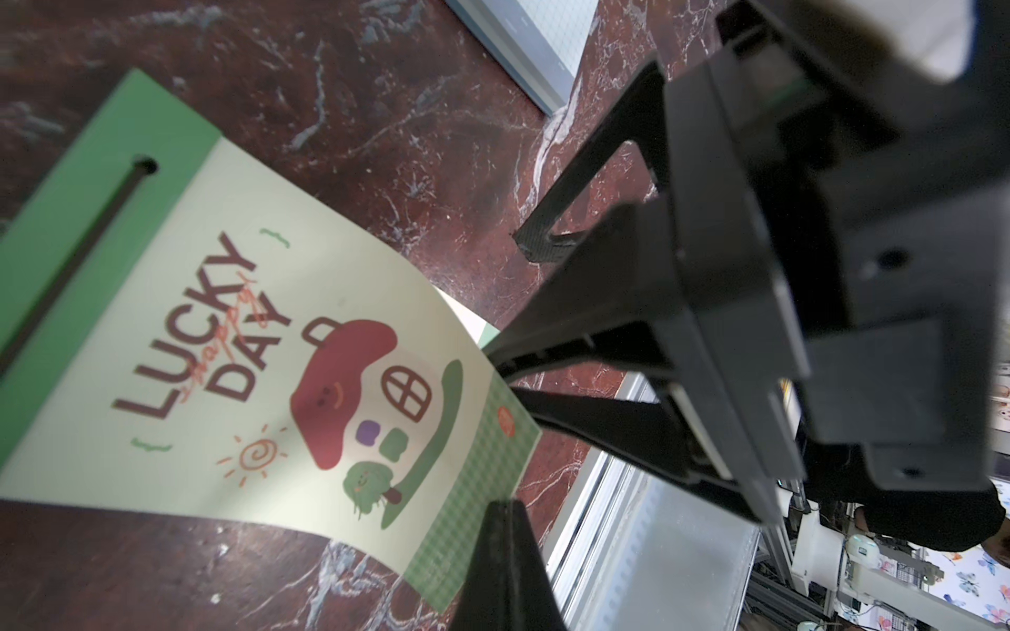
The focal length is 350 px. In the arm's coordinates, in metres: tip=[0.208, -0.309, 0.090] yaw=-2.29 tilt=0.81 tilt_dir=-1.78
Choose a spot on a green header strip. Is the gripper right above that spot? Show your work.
Green header strip: pixel (142, 125)
Going straight down, the gripper lands at: (385, 428)
Error right in the picture: about -0.064 m
Error up in the picture: about 0.094 m
Picture right, in the arm's axes = (cos(yaw), sin(yaw)) = (cos(-2.29), sin(-2.29)) = (-0.659, -0.752)
Picture up, in the arm's axes = (-sin(yaw), cos(yaw)) = (0.752, -0.659)
Move = error right * picture right + error up * picture up = -0.064 * (-0.659, -0.752) + 0.094 * (0.752, -0.659) = (0.113, -0.014) m
Target = tip + move = (0.208, -0.309) + (0.113, -0.014) = (0.321, -0.323) m
Length of the move = sqrt(0.113^2 + (-0.014)^2) = 0.114 m
Lined up (within 0.02 m)? 0.114 >= 0.02, so no
